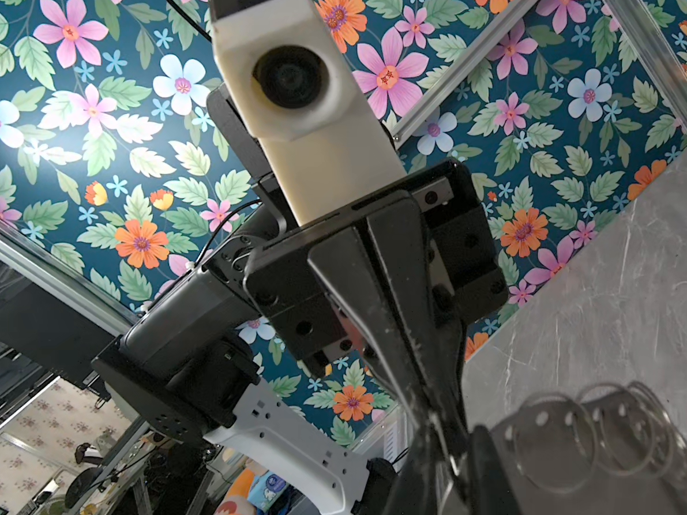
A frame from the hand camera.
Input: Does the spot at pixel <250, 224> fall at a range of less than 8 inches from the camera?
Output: no
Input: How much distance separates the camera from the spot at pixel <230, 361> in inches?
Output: The spot at pixel <230, 361> sits about 17.8 inches away.
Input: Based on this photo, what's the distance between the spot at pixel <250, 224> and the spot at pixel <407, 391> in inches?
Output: roughly 7.8 inches
